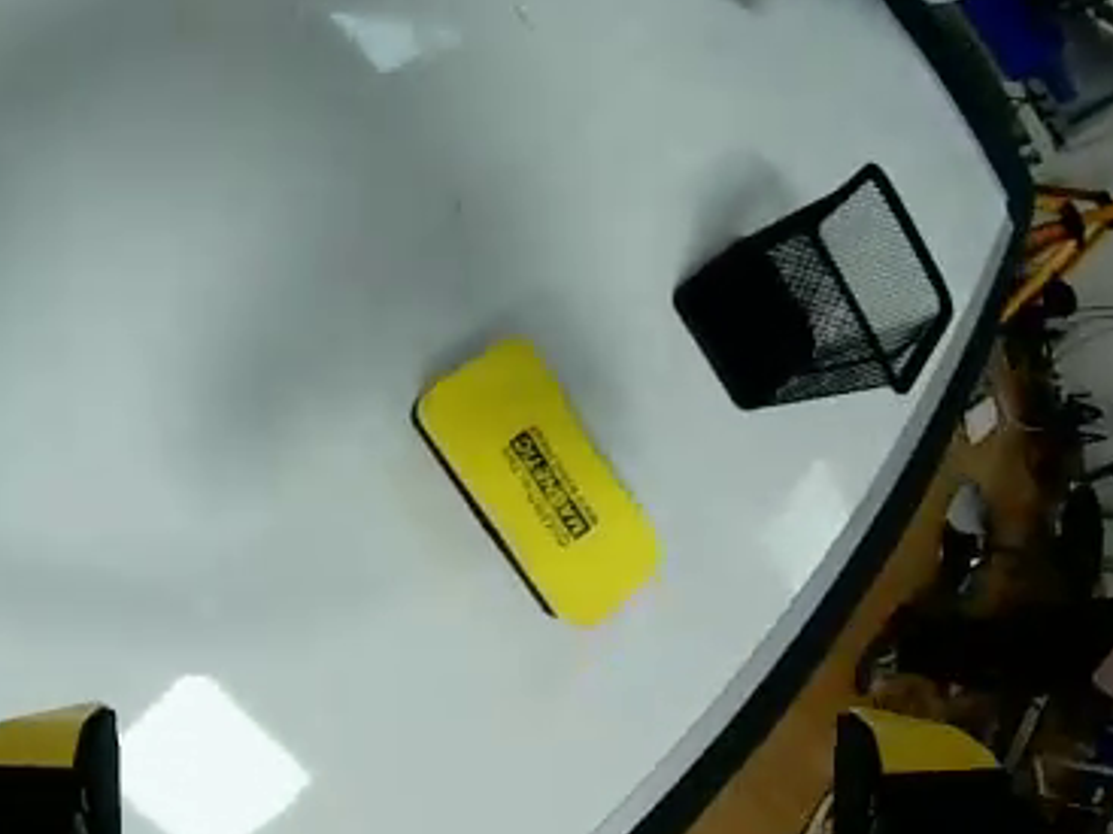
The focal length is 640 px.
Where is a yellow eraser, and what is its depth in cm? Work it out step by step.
Position in the image: (498, 423)
Edge pixels: (461, 367), (624, 602)
Apparent size = sqrt((624 - 461)^2 + (602 - 367)^2) = 286 px
Real size: about 11.0 cm
Distance = focal length * real size / apparent size = 640 * 11.0 / 286 = 24.6 cm
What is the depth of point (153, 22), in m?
0.22
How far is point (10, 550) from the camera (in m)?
0.20
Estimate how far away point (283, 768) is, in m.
0.22
